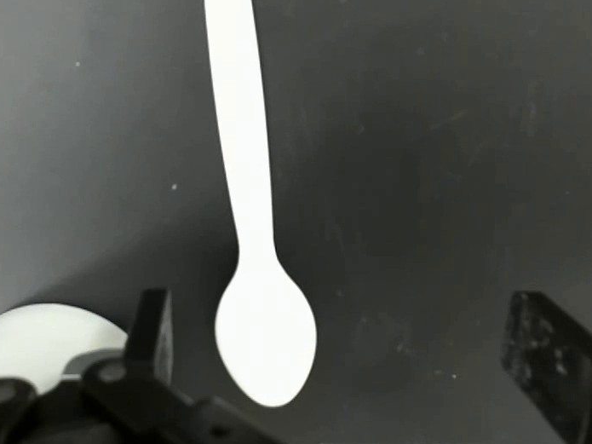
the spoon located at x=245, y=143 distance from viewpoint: 18 cm.
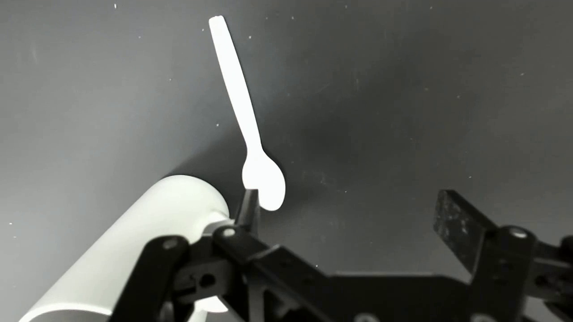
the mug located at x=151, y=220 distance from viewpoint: 20 cm.
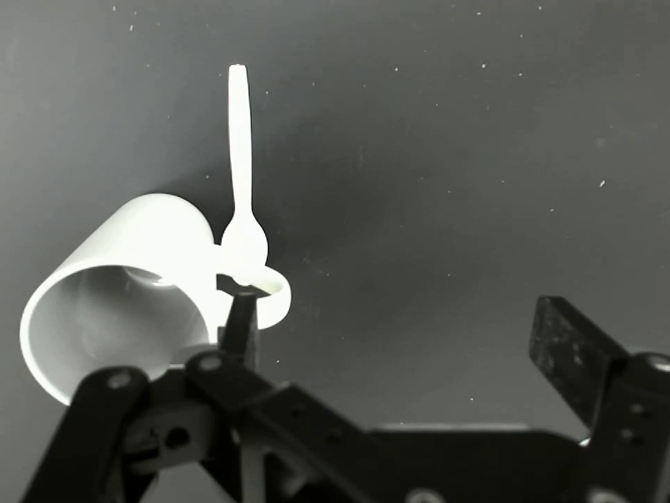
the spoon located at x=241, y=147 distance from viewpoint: 33 cm.
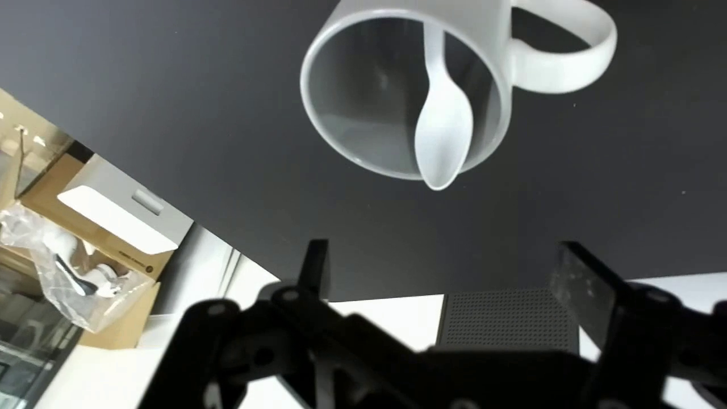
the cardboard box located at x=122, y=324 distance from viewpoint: 197 cm.
